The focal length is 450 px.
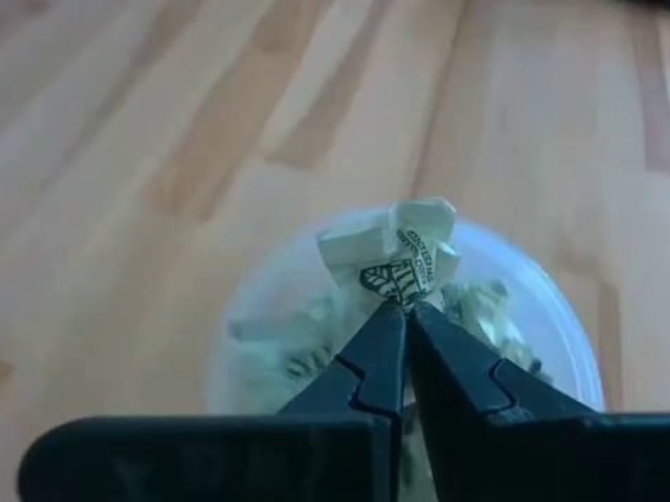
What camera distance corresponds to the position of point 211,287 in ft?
0.733

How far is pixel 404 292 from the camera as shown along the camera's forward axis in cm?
11.7

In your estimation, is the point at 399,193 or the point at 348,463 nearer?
the point at 348,463

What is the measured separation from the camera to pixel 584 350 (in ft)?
0.405

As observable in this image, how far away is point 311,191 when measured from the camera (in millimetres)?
256

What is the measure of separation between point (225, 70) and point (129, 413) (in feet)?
0.710

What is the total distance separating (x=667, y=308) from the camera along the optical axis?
226mm

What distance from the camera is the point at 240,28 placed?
1.075ft

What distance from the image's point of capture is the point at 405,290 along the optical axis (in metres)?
0.117

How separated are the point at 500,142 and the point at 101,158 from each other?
0.774 ft

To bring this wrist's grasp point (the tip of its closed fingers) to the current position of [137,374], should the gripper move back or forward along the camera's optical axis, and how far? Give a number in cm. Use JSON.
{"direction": "forward", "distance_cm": 9.4}

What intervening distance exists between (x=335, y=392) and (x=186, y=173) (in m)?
0.220

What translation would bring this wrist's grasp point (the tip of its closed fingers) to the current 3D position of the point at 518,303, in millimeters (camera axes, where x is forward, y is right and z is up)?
(29, 37, 2)

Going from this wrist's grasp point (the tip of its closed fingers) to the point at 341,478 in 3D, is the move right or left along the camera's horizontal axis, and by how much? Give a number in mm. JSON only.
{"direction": "left", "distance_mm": 19}

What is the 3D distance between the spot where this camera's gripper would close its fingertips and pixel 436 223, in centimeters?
3.4

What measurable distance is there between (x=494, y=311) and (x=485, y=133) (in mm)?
194

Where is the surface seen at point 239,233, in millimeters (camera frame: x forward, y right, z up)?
(240, -49, 9)

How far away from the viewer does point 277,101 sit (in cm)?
29.2

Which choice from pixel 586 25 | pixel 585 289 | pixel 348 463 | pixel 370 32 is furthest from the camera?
pixel 586 25

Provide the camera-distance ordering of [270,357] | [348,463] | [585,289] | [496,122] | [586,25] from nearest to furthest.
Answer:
[348,463] < [270,357] < [585,289] < [496,122] < [586,25]

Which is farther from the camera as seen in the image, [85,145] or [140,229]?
[85,145]

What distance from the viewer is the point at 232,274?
22.8cm

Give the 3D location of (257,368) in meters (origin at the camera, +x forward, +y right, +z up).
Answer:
(0.122, -0.020, -0.031)

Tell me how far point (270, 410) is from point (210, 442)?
0.086 m

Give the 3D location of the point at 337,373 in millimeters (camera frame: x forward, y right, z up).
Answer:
(71, 0, -19)

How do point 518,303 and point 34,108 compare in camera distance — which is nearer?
point 518,303

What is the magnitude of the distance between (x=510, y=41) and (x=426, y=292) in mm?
301
